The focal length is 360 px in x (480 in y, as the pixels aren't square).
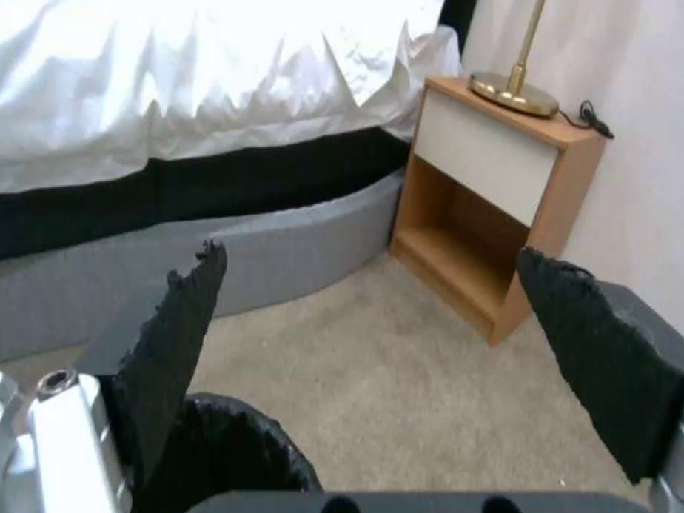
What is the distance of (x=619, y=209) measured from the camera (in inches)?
38.19

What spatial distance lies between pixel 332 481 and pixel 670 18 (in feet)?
3.603

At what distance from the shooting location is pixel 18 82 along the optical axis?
1.535 ft

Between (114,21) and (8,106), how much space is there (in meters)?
0.159

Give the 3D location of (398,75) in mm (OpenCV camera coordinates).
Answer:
(130, -311, 822)

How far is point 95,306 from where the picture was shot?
705mm

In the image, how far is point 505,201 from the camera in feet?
2.855

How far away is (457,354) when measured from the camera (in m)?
0.922

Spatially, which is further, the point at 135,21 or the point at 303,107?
the point at 303,107

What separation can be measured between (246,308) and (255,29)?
0.466 m

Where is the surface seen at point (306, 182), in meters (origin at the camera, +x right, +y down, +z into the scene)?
(-0.089, -0.137, 0.896)

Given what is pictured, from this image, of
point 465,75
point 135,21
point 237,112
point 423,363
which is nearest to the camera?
point 135,21

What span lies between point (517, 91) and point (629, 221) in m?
0.413

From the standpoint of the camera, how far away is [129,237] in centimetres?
69.4

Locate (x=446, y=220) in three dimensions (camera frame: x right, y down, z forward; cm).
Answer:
(37.7, -9.8, 129.4)

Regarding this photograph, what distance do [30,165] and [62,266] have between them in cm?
17.5

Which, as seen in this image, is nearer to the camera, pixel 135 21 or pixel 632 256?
pixel 135 21

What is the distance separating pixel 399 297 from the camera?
103.9 centimetres

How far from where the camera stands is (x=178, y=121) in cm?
62.4

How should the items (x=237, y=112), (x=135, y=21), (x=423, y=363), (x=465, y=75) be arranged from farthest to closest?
(x=465, y=75) → (x=423, y=363) → (x=237, y=112) → (x=135, y=21)

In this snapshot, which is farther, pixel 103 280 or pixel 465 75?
pixel 465 75

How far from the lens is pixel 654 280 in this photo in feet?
3.066

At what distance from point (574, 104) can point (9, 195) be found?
1.287m
